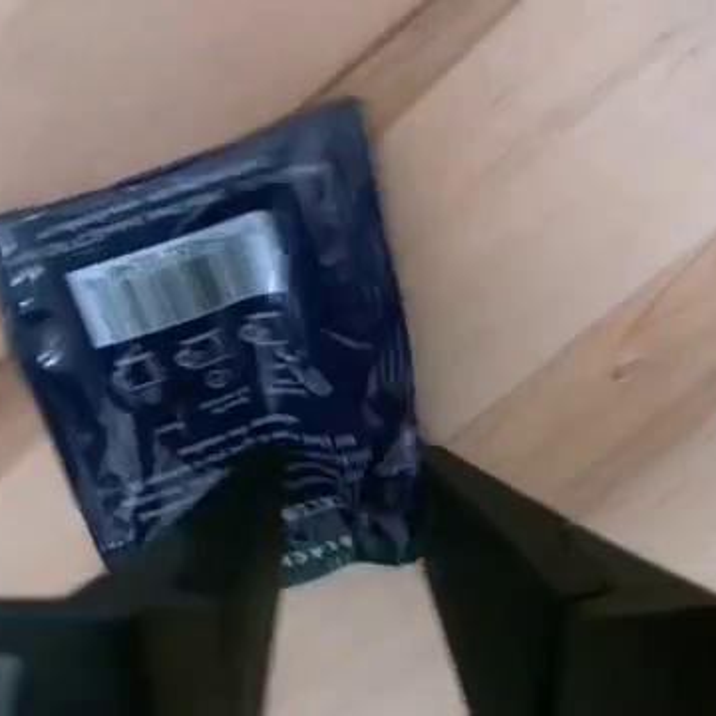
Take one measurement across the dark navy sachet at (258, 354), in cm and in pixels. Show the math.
Real size ≈ 5.4 cm
Edge pixels: (37, 400), (405, 325)
Apparent size = √((405 - 37)² + (400 - 325)²) = 376 px
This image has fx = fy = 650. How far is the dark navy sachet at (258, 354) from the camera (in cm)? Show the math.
Distance = focal length · real size / apparent size = 650 · 5.4 / 376 = 9.3 cm
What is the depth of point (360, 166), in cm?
8.4
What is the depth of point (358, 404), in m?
0.094
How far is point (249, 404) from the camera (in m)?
0.094
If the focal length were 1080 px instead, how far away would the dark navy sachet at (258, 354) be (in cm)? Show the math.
Distance = focal length · real size / apparent size = 1080 · 5.4 / 376 = 15.5 cm
